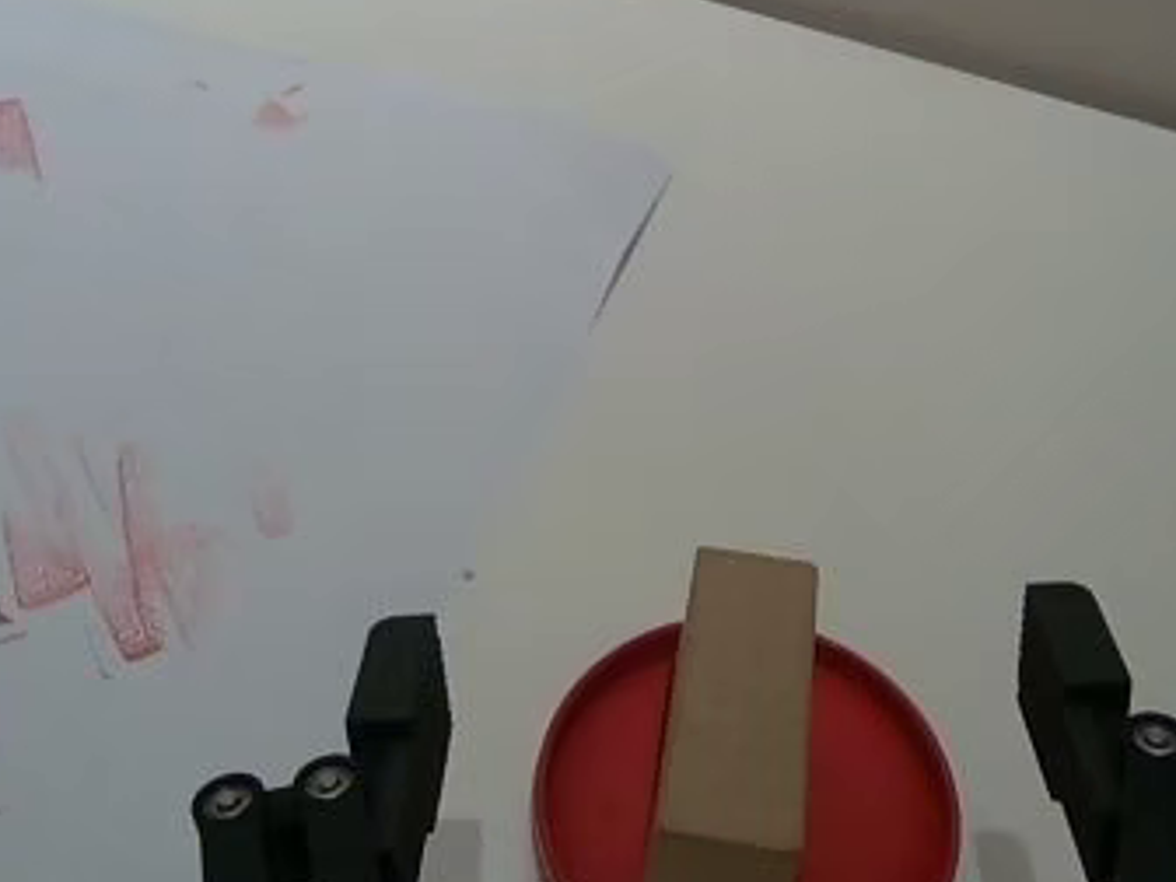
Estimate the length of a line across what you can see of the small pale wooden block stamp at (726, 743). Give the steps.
True size ≈ 1.8 cm
Edge pixels: (667, 736), (806, 753)
Size in pixels = sqrt((806 - 667)^2 + (753 - 736)^2) = 140 px
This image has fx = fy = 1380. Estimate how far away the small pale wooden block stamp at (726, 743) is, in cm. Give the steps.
Depth = focal length * true size / size in pixels = 1380 * 1.8 / 140 = 17.7 cm
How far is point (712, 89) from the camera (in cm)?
36.0
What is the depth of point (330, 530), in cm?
24.6
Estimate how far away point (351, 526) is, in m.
0.247
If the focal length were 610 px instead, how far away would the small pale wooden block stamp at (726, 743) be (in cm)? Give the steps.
Depth = focal length * true size / size in pixels = 610 * 1.8 / 140 = 7.8 cm
